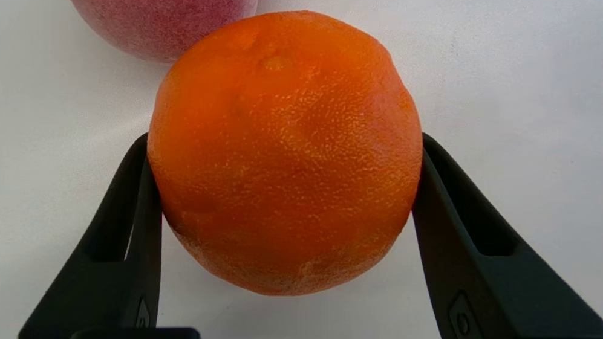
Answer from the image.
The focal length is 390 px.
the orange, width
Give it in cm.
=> 6.4 centimeters
